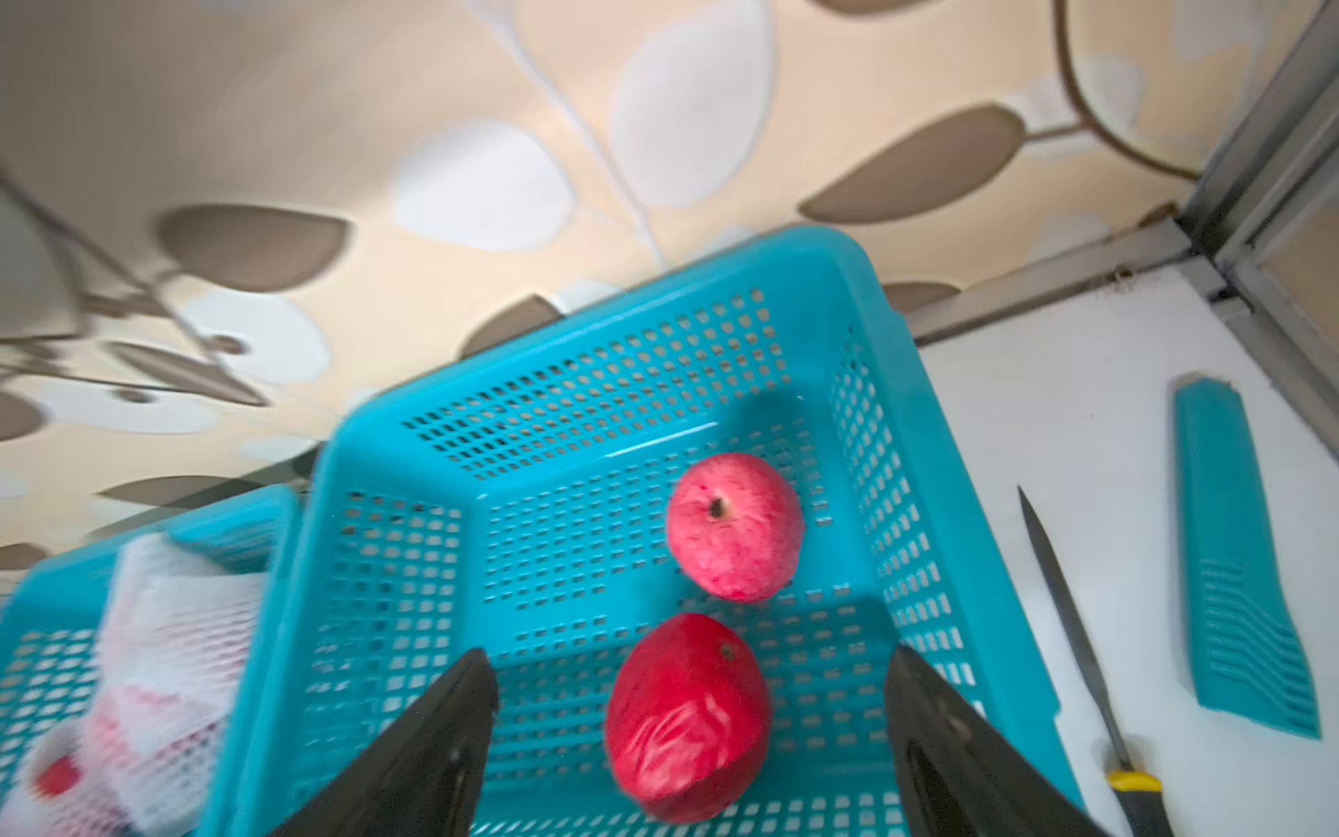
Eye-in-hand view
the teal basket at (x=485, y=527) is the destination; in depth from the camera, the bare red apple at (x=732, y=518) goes farther
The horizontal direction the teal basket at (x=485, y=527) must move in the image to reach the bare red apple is right.
